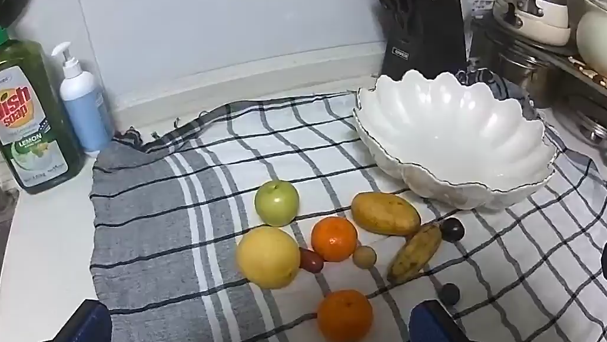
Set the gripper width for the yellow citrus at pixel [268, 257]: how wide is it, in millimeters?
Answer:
My estimate is 59mm.
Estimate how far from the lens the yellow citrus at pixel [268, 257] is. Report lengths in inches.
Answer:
Roughly 12.2in from the viewpoint.
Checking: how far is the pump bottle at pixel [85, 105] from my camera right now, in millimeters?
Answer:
The camera is 471mm from the pump bottle at pixel [85, 105].
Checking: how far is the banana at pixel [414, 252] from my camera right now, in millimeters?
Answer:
Roughly 323mm from the viewpoint.
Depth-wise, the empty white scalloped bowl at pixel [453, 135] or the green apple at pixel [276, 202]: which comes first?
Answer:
the green apple
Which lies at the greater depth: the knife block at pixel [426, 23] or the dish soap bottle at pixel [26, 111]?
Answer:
The knife block, by depth.
